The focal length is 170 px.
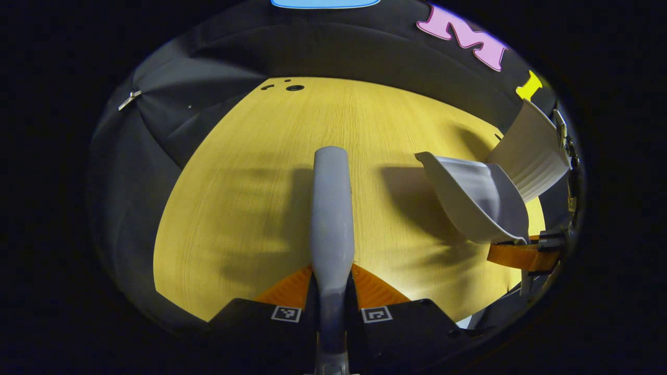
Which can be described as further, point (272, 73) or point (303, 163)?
point (272, 73)

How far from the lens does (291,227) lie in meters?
0.192

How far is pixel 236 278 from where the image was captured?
14.9cm

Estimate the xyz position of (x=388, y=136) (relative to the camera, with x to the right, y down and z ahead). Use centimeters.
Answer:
(10.5, -11.6, 28.9)

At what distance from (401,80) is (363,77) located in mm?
129

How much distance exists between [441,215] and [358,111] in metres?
0.292

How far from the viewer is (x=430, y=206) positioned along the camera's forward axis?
0.721ft

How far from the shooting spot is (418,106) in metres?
0.388

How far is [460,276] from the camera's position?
159 millimetres

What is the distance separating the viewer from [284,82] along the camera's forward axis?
428mm

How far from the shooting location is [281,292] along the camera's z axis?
0.282 ft

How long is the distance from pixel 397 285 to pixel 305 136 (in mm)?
291

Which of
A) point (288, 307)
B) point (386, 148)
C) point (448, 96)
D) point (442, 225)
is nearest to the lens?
point (288, 307)

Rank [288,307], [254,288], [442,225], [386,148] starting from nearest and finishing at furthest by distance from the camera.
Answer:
[288,307] < [254,288] < [442,225] < [386,148]

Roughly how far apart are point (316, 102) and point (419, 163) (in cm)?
27.6

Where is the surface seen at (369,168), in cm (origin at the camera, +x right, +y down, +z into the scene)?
(5.4, -3.8, 24.4)

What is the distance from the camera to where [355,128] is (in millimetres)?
293

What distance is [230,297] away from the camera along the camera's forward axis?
0.133 m

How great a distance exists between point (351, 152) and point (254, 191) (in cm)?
16.2

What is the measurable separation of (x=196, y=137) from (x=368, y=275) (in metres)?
0.524

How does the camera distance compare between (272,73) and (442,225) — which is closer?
(442,225)

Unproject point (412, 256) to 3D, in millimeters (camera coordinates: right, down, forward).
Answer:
(102, 96, 180)

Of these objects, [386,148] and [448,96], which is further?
[448,96]
